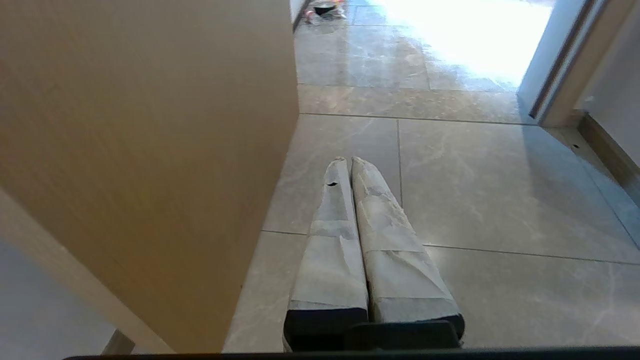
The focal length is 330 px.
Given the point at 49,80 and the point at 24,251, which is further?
the point at 24,251

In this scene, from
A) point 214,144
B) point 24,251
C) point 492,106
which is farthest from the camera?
point 492,106

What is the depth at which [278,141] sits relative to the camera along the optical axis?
1.069 metres

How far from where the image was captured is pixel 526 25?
2.032 m

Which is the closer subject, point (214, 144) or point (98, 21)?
point (98, 21)

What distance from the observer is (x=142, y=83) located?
0.397 meters

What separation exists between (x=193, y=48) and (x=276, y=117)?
52.4 centimetres

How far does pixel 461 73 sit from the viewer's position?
1.601 meters

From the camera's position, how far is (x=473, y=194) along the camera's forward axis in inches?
40.08

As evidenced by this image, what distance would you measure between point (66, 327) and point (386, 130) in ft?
3.625

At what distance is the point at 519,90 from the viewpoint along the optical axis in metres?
1.430

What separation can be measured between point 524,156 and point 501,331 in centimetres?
68.3

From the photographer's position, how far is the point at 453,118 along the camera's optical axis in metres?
1.319

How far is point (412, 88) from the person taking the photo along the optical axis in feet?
4.933

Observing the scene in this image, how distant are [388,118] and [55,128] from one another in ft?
3.902

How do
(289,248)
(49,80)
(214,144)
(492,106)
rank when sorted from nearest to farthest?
(49,80) → (214,144) → (289,248) → (492,106)

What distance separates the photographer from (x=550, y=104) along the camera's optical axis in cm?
120.2

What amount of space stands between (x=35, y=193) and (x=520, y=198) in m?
1.129

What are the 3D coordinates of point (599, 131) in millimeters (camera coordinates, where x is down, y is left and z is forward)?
(-189, -993, 1138)

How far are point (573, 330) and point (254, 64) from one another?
37.86 inches

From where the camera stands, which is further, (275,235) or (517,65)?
(517,65)

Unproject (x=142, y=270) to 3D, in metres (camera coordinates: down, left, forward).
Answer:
(0.112, 0.231, 0.421)

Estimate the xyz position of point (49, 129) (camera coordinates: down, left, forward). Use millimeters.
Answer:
(-49, 236, 282)
